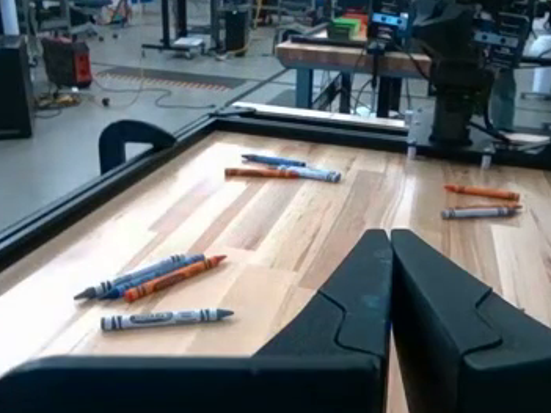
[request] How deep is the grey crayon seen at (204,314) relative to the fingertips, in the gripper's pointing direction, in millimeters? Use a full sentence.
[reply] Ignoring sideways offset, the grey crayon seen at (204,314) is ahead of the fingertips along the gripper's axis by 219 mm.
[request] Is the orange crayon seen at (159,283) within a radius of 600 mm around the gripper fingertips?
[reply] yes
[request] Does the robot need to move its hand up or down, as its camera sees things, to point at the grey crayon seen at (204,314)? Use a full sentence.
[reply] In my own camera frame, to point at the grey crayon seen at (204,314) I have to go down.
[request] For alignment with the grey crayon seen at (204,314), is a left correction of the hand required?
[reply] yes
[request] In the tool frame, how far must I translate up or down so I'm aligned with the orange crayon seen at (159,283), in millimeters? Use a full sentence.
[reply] For the arm to point straight at the orange crayon seen at (159,283), its up/down shift in gripper coordinates is 172 mm down.
